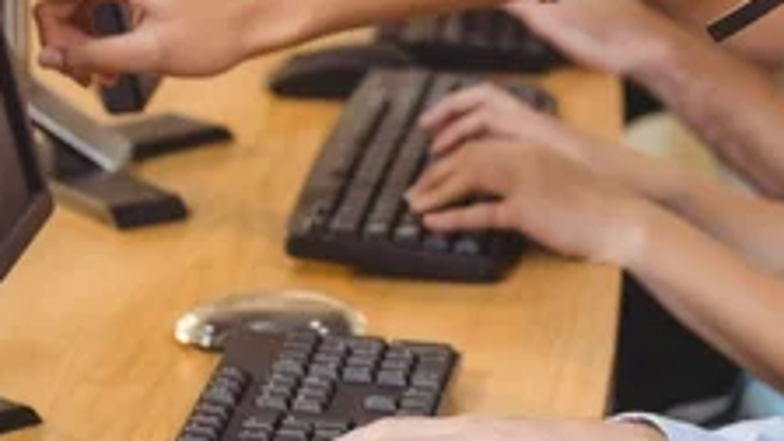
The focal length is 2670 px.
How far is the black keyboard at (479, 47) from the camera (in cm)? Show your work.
Endpoints: (375, 44), (550, 46)
True size: about 16.5 cm
Size in pixels = sqrt((550 - 375)^2 + (46 - 44)^2) = 175 px
Distance from the camera = focal length * true size / size in pixels = 2670 * 16.5 / 175 = 251.7 cm
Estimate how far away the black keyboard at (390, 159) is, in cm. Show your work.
Endpoints: (284, 245), (522, 247)
True size: about 17.9 cm
Size in pixels = sqrt((522 - 284)^2 + (247 - 245)^2) = 238 px
Distance from the camera = focal length * true size / size in pixels = 2670 * 17.9 / 238 = 200.8 cm
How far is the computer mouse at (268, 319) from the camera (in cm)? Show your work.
Endpoints: (173, 338), (358, 312)
True size: about 12.7 cm
Size in pixels = sqrt((358 - 173)^2 + (338 - 312)^2) = 187 px
Distance from the camera = focal length * true size / size in pixels = 2670 * 12.7 / 187 = 181.3 cm
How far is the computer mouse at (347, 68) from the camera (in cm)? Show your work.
Endpoints: (268, 90), (410, 58)
True size: about 13.0 cm
Size in pixels = sqrt((410 - 268)^2 + (90 - 58)^2) = 146 px
Distance from the camera = focal length * true size / size in pixels = 2670 * 13.0 / 146 = 237.7 cm
